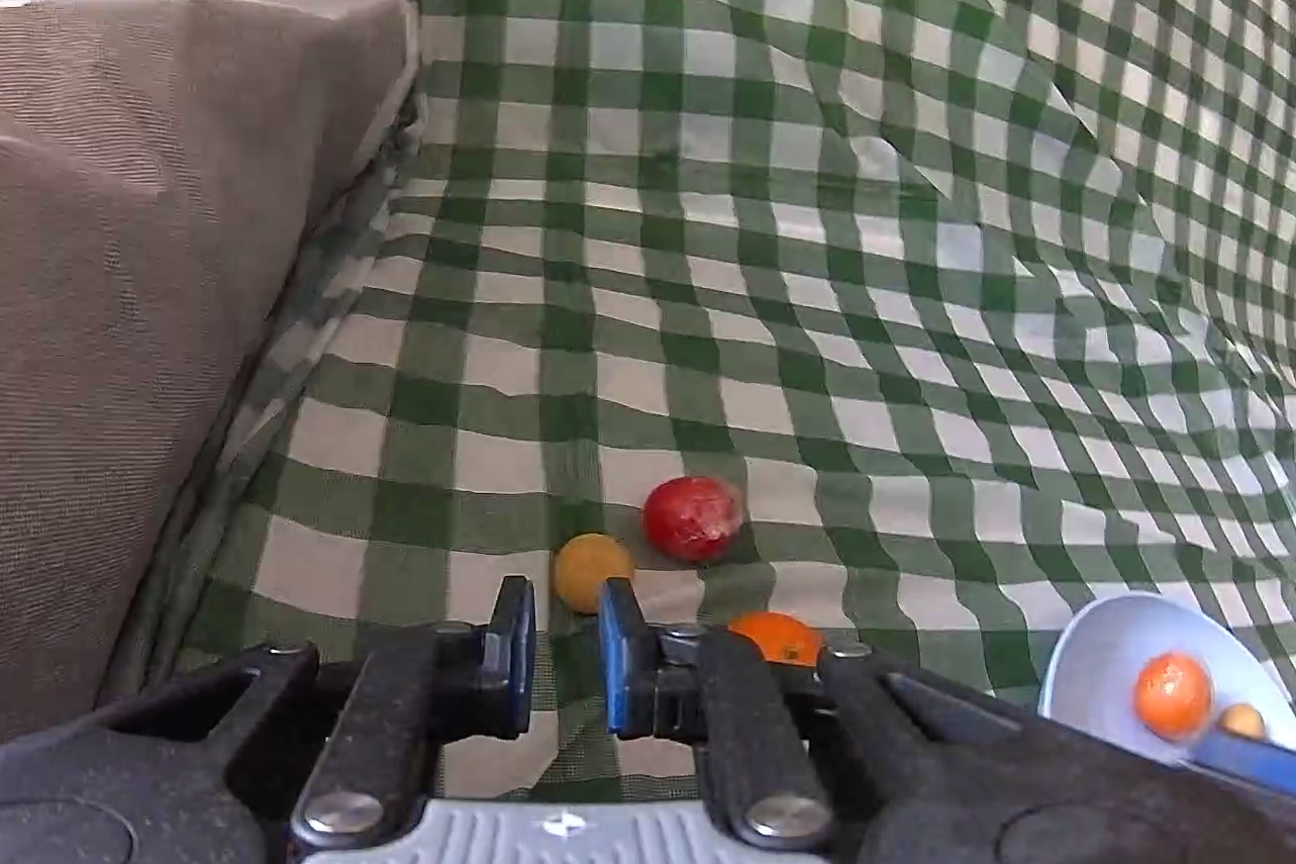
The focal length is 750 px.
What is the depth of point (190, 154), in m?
0.182
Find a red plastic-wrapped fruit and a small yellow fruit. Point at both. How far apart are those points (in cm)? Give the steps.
Red plastic-wrapped fruit: at (692, 516), depth ≈ 26.0 cm
Small yellow fruit: at (591, 558), depth ≈ 24.0 cm
Offset in the image plane ≈ 3.7 cm
Depth offset = 26.0 - 24.0 = 2.0 cm
Straight-line distance = √(offset in the image plane² + depth offset²) = √(3.7² + 2.0²) = 4.2 cm
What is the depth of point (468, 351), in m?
0.329
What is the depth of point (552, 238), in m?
0.425
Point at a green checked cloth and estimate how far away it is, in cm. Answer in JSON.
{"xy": [872, 157], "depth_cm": 46.8}
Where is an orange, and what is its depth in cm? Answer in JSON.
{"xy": [1175, 690], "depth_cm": 21.7}
